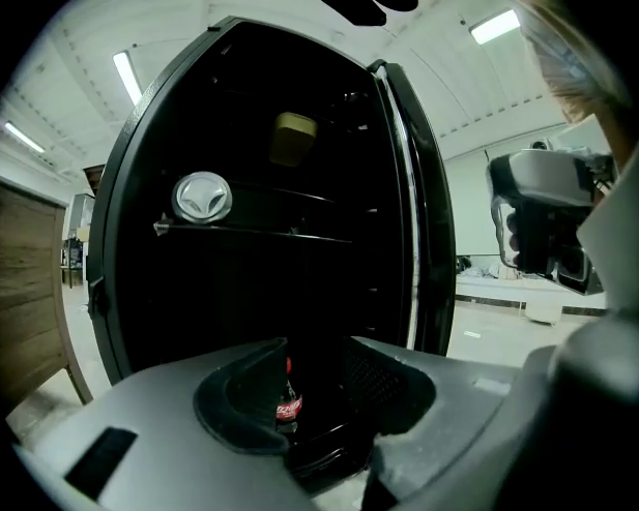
Question: Depth of the open fridge located at 248,294 from the viewer? (in mm) No need to be exact. Leave out the unit.
Answer: 393

Question: What's the depth to point 292,166? (in mm) No need to be exact. Leave out the unit.
Answer: 439

Question: Tell me the distance from the viewpoint to point 454,175. (in mm) No need to be exact. Leave out the unit.
Answer: 2320

Question: What's the camera's distance to point 406,150? (in mm) No need to be exact. Leave out the unit.
Answer: 218

Question: what depth is point 407,291 at
(in mm) No need to be exact. Leave out the unit.
Answer: 214

Question: what depth is point 415,180 at
(in mm) No need to be exact. Leave out the unit.
Answer: 212

Question: Estimate depth: point 463,283. (in mm) No need to be exact. Leave out the unit.
Answer: 2041

Question: depth from camera for point 437,196
(in mm) No need to be exact. Leave out the unit.
Answer: 193

